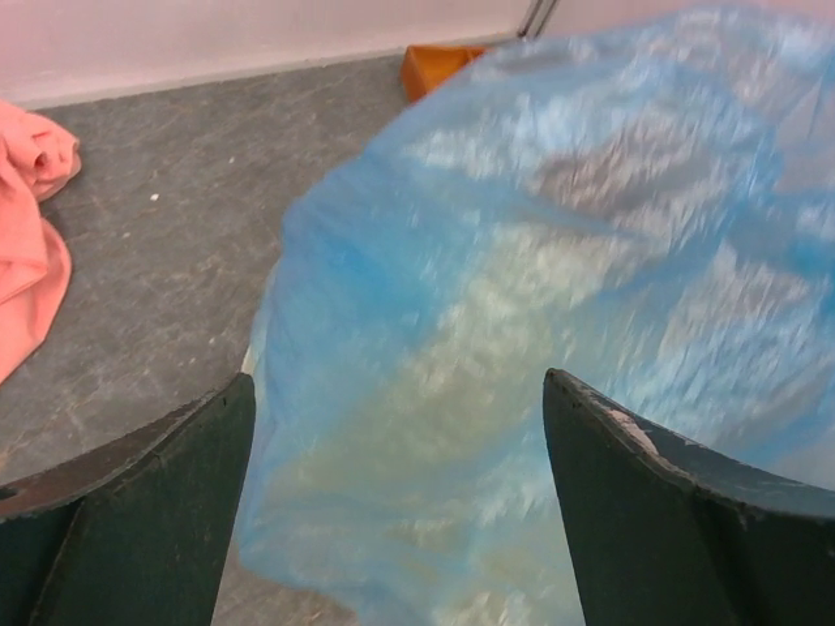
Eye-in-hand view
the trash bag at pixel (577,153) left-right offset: right by 6.7 cm
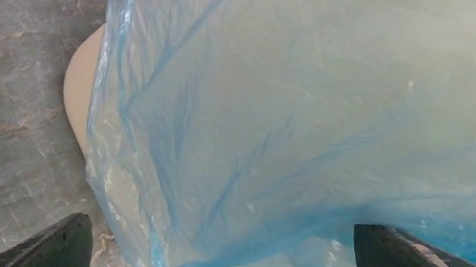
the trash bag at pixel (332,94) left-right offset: right by 3.3 cm
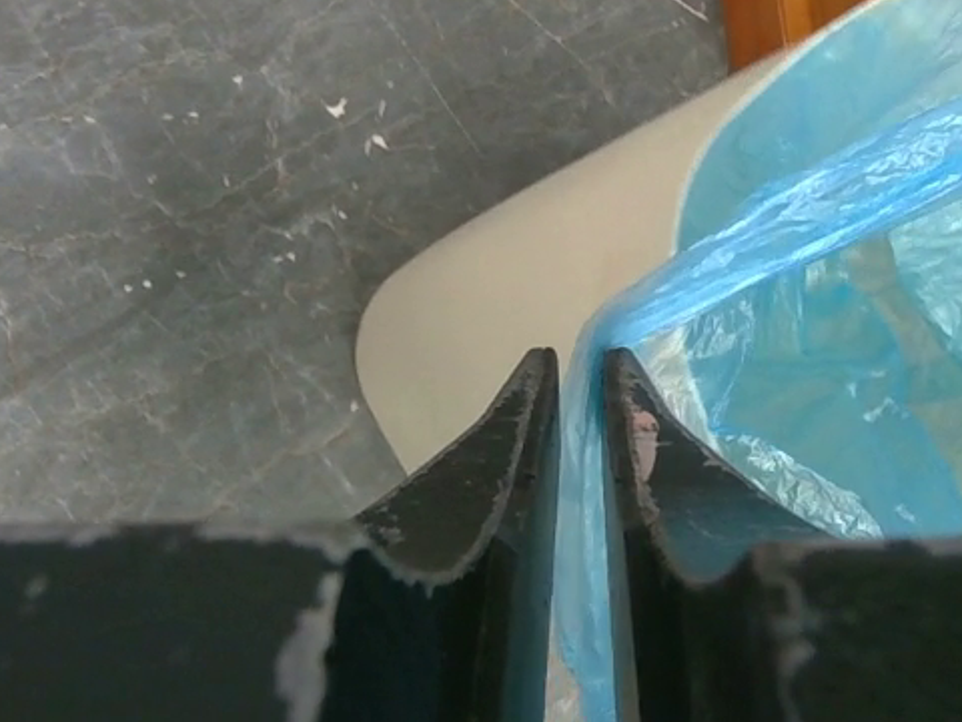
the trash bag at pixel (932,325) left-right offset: right by 12.9 cm
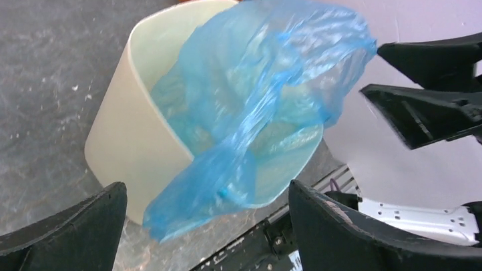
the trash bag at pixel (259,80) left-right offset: right by 3.5 cm
